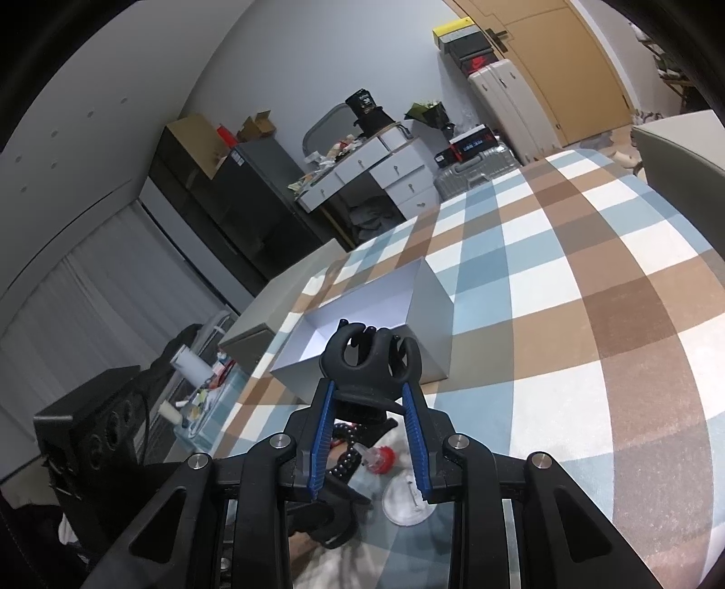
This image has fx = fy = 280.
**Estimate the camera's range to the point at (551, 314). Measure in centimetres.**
approximately 18.8 cm

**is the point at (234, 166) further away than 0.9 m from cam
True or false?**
true

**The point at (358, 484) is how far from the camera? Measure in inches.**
approximately 7.4 in

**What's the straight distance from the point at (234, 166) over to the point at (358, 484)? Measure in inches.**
approximately 92.1 in

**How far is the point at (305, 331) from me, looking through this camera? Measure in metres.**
approximately 0.349 m

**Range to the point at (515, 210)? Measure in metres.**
approximately 0.340 m

